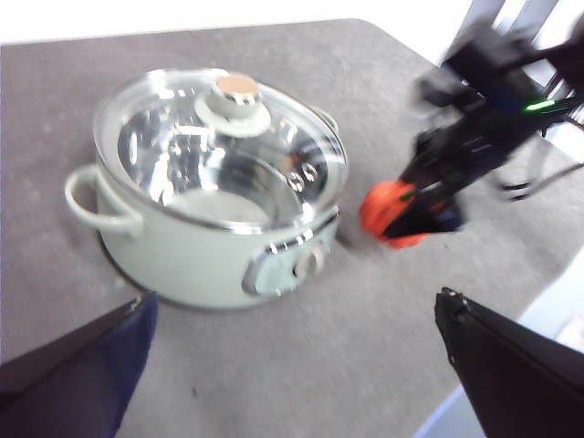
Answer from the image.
Q: How far does the camera sit from the pot @ (214, 237)? Use mm.
A: 334 mm
Q: Between the pumpkin @ (392, 213) and the point at (254, 402), which is further from where the shot was taken?
A: the pumpkin @ (392, 213)
Q: Of the two, the point at (569, 353) and the point at (335, 179), which one is farther back?
A: the point at (335, 179)
Q: The pot @ (214, 237) from the pumpkin @ (392, 213), distance? Use mm.
A: 216 mm
Q: What distance separates the point at (538, 242) from the camera? Use mm.
A: 648 mm
